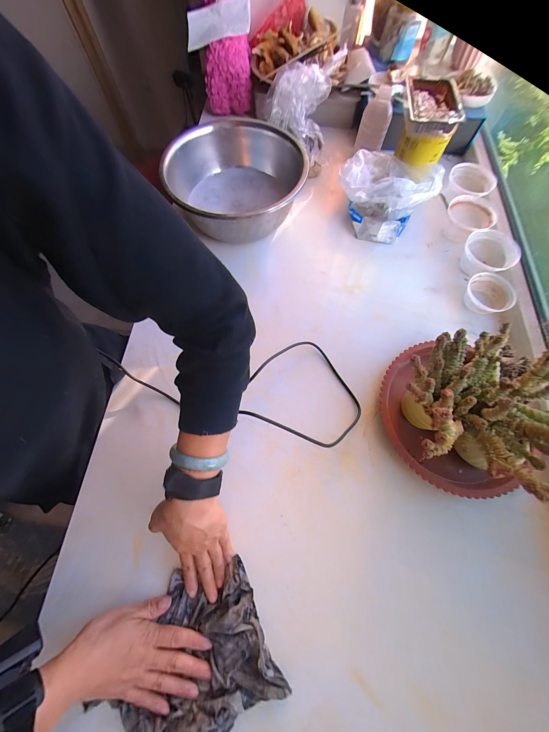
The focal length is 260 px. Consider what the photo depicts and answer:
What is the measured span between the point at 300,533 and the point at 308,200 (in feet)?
2.252

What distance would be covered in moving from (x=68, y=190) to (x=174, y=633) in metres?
0.471

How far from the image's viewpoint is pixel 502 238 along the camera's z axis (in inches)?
20.69

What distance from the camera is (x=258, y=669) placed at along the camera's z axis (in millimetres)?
318

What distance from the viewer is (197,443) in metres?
0.265

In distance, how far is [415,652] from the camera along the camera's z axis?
0.339 meters

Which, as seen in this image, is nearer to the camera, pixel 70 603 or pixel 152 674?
pixel 152 674

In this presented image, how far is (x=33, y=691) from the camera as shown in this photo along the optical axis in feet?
0.794

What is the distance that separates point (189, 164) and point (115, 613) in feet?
2.607

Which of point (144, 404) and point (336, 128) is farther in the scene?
point (336, 128)

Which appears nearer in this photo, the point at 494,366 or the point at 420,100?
the point at 494,366

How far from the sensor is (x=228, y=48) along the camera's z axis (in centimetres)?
62.6

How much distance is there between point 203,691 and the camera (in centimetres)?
31.8

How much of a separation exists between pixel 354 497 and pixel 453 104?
0.766 metres

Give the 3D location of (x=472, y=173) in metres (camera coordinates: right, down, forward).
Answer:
(0.451, -0.441, 0.593)

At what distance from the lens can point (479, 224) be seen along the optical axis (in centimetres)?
53.1

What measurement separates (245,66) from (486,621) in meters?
1.186

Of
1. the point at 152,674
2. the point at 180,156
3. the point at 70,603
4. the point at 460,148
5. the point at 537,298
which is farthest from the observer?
the point at 460,148

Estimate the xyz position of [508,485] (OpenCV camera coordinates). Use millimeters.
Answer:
(348, 178, 386)

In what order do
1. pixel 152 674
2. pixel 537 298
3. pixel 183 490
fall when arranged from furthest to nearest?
1. pixel 537 298
2. pixel 152 674
3. pixel 183 490

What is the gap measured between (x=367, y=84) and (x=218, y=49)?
1.199 feet

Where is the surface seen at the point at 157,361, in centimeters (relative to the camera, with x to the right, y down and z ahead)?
(-21.3, -0.8, 47.3)

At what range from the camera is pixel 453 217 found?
56.0cm
